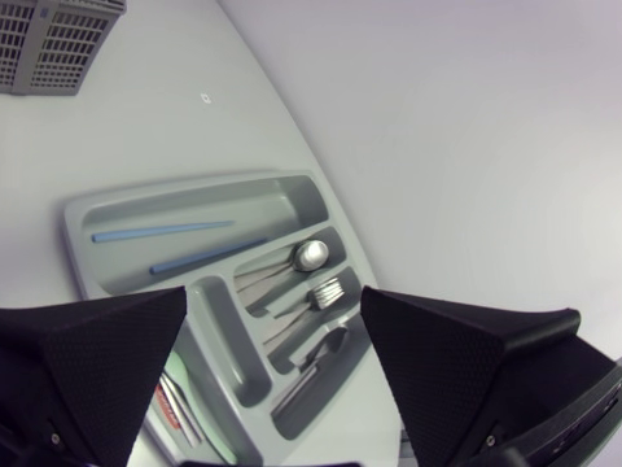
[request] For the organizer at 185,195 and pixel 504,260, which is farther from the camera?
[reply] pixel 504,260
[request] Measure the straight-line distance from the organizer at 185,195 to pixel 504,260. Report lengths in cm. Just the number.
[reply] 62.8
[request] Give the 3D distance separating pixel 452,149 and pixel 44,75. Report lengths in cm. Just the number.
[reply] 65.4
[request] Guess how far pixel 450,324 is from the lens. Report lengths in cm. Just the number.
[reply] 6.0
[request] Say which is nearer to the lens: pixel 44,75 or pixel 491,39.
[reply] pixel 44,75
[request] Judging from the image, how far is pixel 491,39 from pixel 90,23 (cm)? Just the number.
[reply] 65.5
